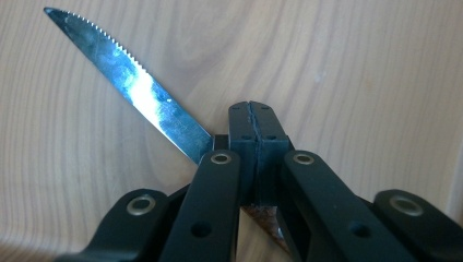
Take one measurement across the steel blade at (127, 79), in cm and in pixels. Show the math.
Real size ≈ 1.5 cm
Edges: (118, 89), (140, 67)
Apparent size = √((140 − 118)² + (89 − 67)²) = 31 px
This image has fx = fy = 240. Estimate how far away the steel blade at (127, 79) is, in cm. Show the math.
Depth = focal length × real size ÷ apparent size = 240 × 1.5 ÷ 31 = 11.6 cm
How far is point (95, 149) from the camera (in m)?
0.109
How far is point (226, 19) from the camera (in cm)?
11.0
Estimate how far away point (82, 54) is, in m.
0.109
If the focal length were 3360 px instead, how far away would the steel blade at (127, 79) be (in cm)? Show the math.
Depth = focal length × real size ÷ apparent size = 3360 × 1.5 ÷ 31 = 162.6 cm
